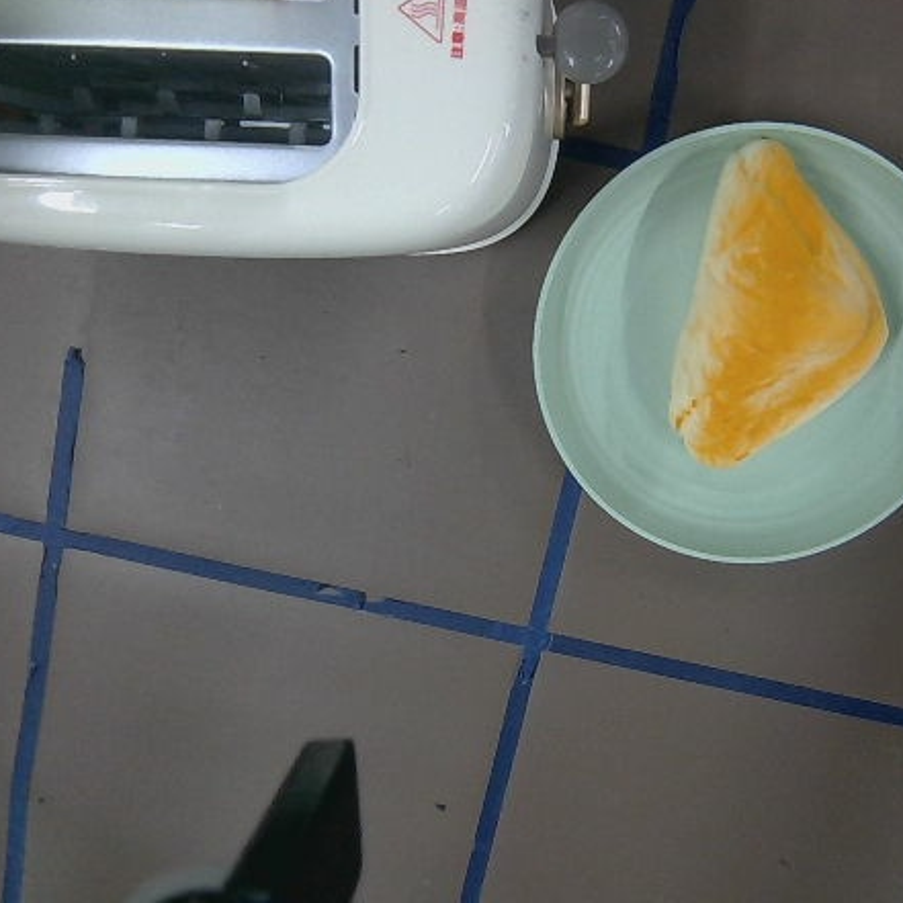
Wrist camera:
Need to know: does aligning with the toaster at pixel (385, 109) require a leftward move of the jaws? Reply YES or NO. YES
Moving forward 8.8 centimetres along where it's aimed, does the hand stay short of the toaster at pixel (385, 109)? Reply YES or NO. YES
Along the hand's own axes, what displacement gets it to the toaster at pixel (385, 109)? 6.6 centimetres left, then 13.6 centimetres up, then 13.2 centimetres forward
